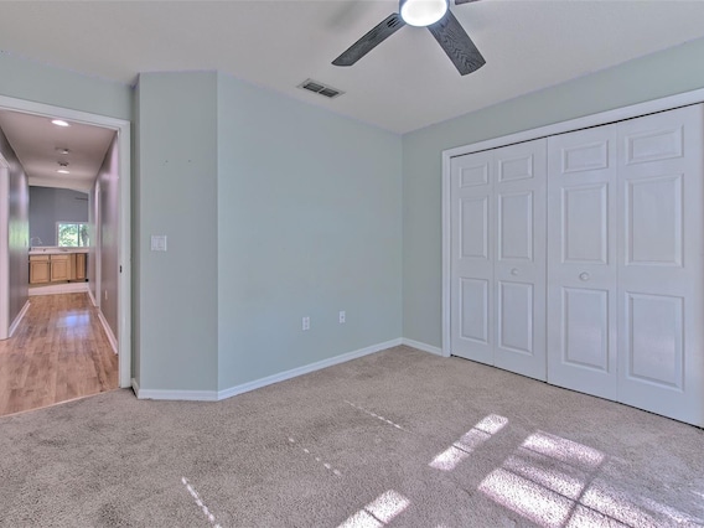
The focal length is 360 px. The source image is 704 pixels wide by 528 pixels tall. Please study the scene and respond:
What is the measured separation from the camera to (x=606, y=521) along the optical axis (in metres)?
1.48

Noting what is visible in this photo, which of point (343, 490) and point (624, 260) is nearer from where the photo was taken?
point (343, 490)

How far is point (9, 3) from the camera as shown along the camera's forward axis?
1900mm

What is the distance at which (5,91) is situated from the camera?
2373mm

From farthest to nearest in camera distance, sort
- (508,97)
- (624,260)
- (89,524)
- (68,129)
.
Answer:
(68,129), (508,97), (624,260), (89,524)

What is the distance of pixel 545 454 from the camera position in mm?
1943

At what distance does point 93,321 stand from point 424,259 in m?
4.79

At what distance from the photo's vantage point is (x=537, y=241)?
9.79 feet

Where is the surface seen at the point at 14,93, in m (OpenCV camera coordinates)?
(-2.20, -1.11, 2.39)

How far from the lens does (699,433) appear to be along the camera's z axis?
7.01ft

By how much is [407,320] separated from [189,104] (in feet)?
9.50

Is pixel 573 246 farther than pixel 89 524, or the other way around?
pixel 573 246

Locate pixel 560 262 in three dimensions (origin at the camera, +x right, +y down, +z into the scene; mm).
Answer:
(1654, -15, 2841)

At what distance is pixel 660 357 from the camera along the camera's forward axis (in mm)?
2365

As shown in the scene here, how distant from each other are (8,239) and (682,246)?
640cm

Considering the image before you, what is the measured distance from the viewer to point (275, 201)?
300 centimetres

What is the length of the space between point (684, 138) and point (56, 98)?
4153 mm

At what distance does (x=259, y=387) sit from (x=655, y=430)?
105 inches

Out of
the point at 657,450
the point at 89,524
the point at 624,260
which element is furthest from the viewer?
the point at 624,260

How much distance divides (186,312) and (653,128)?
3464 mm

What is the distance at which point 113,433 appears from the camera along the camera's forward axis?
2.17 meters

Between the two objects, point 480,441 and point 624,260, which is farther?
point 624,260

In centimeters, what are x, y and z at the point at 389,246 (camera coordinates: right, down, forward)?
(42, -20, 396)
